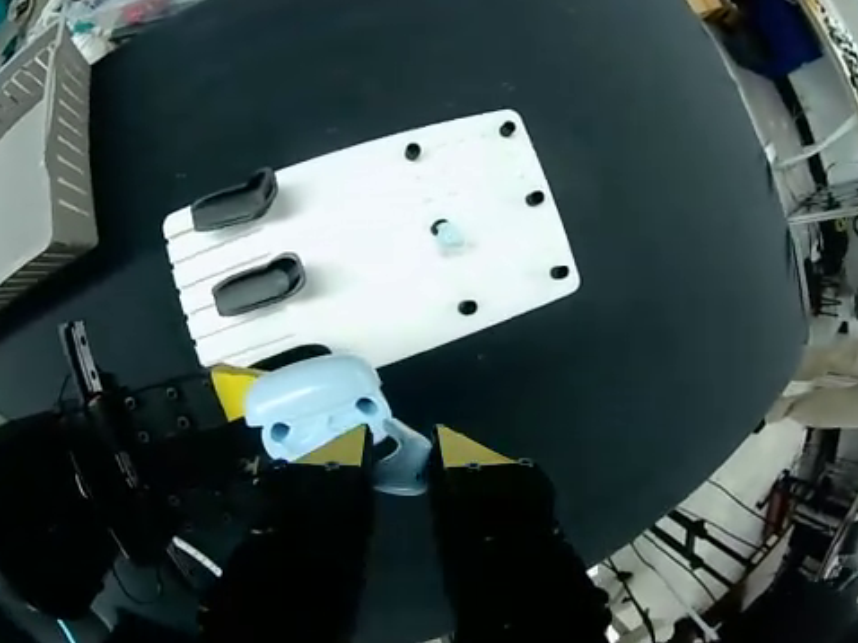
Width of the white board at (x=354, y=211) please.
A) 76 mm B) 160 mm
B) 160 mm
